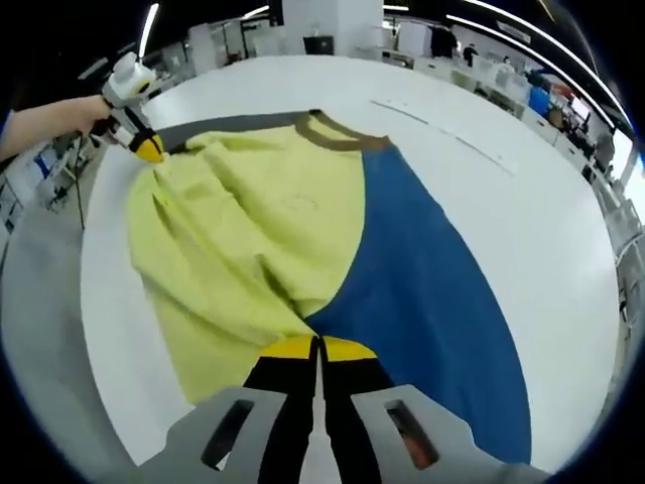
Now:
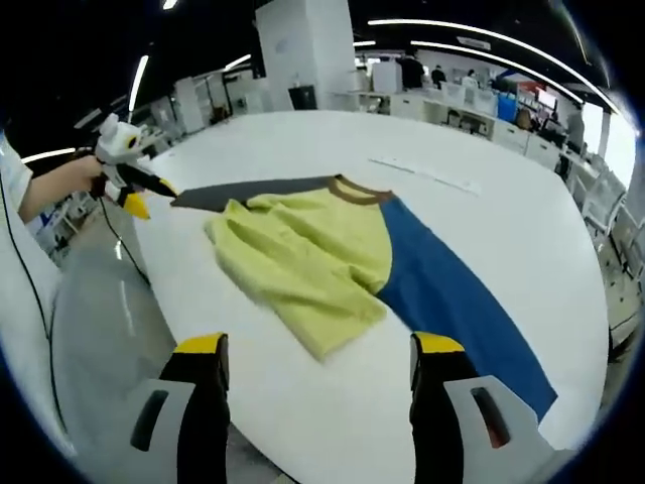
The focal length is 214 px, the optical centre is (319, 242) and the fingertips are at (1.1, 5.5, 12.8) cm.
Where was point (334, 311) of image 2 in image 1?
[219, 332]
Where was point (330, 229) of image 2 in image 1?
[266, 182]
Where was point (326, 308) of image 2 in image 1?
[207, 325]
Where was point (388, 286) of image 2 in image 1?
[332, 309]
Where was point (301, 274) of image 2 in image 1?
[189, 261]
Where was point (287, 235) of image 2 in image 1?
[204, 189]
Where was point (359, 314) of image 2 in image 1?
[258, 345]
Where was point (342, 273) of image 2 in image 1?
[247, 270]
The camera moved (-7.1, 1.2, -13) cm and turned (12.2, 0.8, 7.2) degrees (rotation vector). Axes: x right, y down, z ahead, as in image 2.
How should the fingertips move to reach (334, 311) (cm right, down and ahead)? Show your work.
Same point in image 1: (219, 332)
Lens distortion: too large to triangulate
Depth ≈ 22.6 cm
Right of the camera ≈ 1.7 cm
Down from the camera ≈ 7.5 cm
From the fingertips = (right, down, depth) - fingertips = (1.7, 7.5, 22.6) - (1.1, 5.5, 12.8) = (0.6, 2.0, 9.8) cm
Between the fingers? no
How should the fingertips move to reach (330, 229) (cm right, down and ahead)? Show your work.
Same point in image 1: (266, 182)
Lens distortion: small
Without the rotation = (266, 182) rotated by (-12.2, -0.8, -7.2) degrees = (260, 236)
Parallax in x = 260 - 330 = -70 px
Pixels from centre = 260 - 319 = -59 px
Depth = (focal length * move right - pixels from centre * move ahead) / parallax = (214 * (-7.1) - (-59) * (-13)) / (-70) = (-1519.4 - 767) / (-70) = -2286.4 / (-70) = 32.7 cm
Right of the camera = (x - centre x) * depth / focal length = (330 - 319) * 32.7 / 214 = 1.7 cm
Down from the camera = (y - centre y) * depth / focal length = (229 - 242) * 32.7 / 214 = -2.0 cm
From the fingertips = (right, down, depth) - fingertips = (1.7, -2.0, 32.7) - (1.1, 5.5, 12.8) = (0.6, -7.5, 19.9) cm
Between the fingers? no
